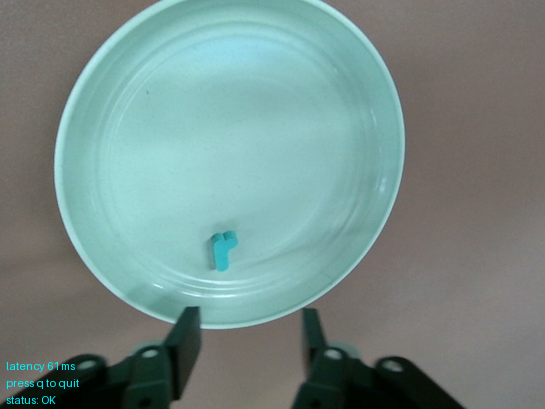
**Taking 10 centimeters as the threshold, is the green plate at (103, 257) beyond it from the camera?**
Yes.

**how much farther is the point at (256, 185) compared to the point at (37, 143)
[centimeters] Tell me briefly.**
Estimated 4.4 centimeters.

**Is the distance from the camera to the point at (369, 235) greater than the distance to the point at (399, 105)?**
Yes.

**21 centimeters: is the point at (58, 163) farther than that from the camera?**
No.

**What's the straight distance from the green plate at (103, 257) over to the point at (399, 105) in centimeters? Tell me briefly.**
Straight line: 19.2 centimeters.

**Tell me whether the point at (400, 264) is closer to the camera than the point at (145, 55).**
No.

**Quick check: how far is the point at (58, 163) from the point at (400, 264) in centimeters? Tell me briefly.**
roughly 26.6 centimeters

